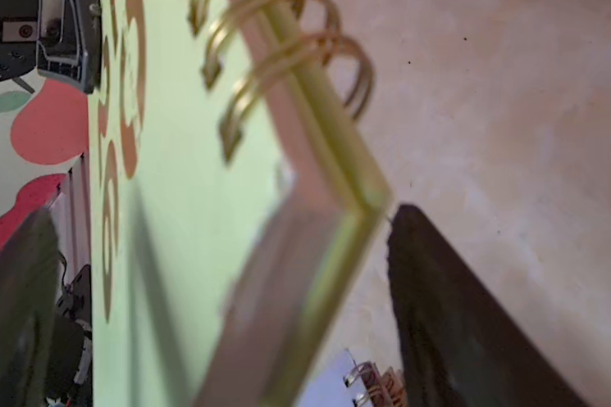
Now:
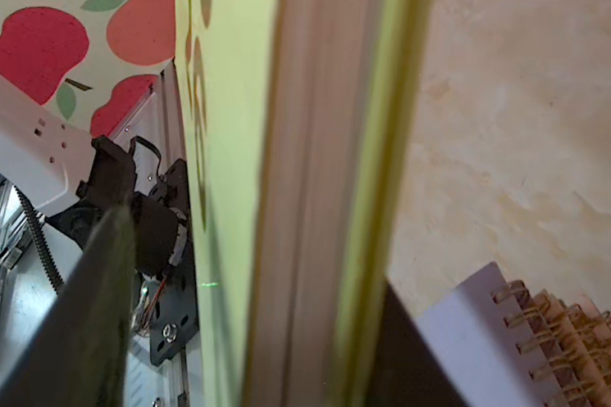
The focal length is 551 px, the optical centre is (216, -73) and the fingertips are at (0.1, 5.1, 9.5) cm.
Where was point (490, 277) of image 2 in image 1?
[343, 362]
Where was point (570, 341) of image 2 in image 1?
out of view
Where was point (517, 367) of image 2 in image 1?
out of view
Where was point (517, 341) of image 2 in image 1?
out of view
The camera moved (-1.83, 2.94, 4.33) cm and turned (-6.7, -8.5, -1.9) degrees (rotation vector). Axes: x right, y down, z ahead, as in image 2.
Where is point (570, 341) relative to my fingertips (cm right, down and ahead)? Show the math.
Match in image 1: out of view, so can't triangulate
Depth: about 21.8 cm
Right of the camera: about 14.0 cm
Down from the camera: about 15.3 cm
From the fingertips = (right, down, depth) - fingertips = (14.0, 15.3, 21.8) - (0.1, 5.1, 9.5) = (13.9, 10.2, 12.3) cm
Between the fingers? no
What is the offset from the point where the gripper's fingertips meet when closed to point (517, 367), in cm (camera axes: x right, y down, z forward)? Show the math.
Match in image 1: out of view, so can't triangulate
Depth: about 20.3 cm
Right of the camera: about 11.0 cm
Down from the camera: about 15.2 cm
From the fingertips = (right, down, depth) - fingertips = (11.0, 15.2, 20.3) - (0.1, 5.1, 9.5) = (10.9, 10.1, 10.8) cm
Between the fingers? no
